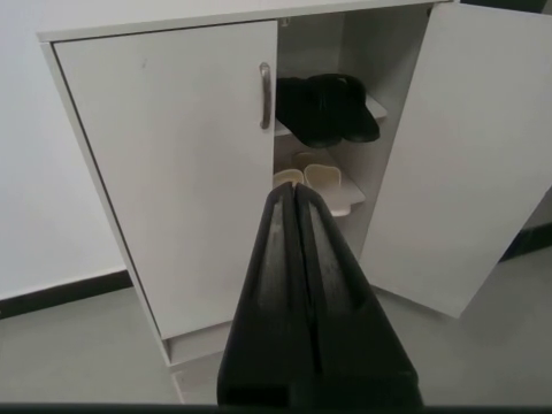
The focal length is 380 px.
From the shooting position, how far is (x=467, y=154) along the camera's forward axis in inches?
23.67

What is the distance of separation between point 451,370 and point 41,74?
1046 millimetres

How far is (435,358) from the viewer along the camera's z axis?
922mm

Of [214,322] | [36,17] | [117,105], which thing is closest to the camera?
[117,105]

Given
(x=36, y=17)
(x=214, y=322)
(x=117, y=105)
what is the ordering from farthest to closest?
(x=214, y=322), (x=36, y=17), (x=117, y=105)

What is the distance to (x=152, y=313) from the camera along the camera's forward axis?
674 mm

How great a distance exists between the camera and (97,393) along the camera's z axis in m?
0.81

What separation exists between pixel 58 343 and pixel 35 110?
0.56m

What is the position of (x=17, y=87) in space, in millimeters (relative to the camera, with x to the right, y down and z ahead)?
(-433, -199, 617)

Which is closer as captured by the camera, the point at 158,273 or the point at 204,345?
the point at 158,273

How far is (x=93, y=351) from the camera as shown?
2.869 ft

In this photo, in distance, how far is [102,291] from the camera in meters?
0.97

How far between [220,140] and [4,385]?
0.79m

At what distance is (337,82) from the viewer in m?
0.68

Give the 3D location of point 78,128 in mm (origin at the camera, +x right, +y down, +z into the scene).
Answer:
(-218, -87, 409)

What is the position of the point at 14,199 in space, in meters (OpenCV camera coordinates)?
(-0.526, -0.015, 0.738)

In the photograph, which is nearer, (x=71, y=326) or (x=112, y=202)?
(x=112, y=202)

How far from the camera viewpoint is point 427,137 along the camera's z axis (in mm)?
610

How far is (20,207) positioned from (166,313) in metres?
0.38

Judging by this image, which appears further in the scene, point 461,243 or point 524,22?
point 461,243

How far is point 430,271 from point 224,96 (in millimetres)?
559

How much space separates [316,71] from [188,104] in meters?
0.42

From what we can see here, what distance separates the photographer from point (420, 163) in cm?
64.2
